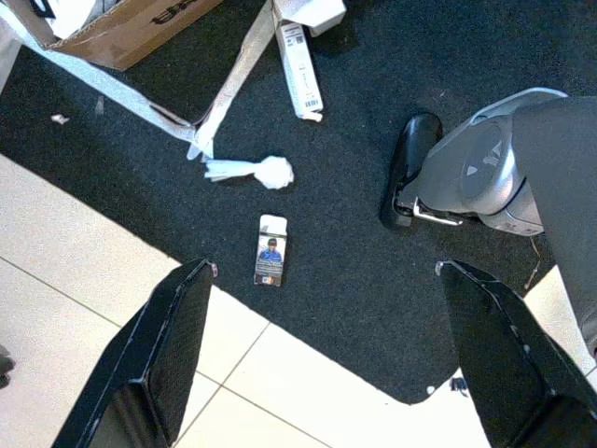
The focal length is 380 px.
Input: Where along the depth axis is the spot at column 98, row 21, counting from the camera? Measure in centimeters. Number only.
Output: 40.6
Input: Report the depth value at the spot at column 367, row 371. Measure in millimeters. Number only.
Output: 749
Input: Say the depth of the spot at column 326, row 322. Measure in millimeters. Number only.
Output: 716
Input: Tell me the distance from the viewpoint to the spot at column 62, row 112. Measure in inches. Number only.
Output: 23.9
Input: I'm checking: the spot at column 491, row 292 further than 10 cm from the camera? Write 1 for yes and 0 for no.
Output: 0
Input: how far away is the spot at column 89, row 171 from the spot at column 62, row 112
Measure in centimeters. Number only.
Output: 10.1
